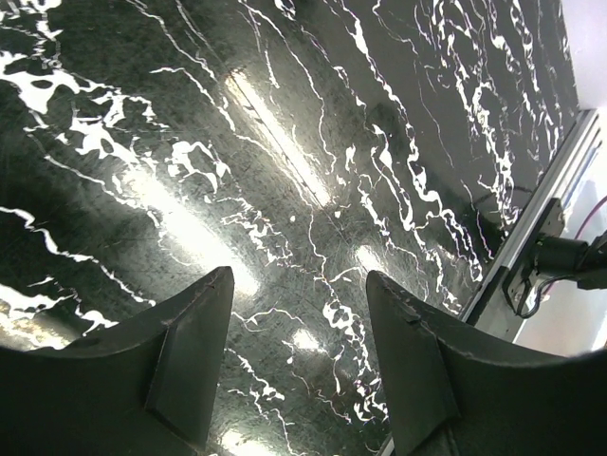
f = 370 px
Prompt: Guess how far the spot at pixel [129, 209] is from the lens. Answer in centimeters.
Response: 23.3 cm.

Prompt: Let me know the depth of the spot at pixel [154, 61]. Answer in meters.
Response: 0.229 m.

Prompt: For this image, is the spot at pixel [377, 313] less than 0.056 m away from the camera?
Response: No.

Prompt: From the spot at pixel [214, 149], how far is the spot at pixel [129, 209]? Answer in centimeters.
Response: 7.0 cm.

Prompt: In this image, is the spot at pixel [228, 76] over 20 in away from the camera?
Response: No.

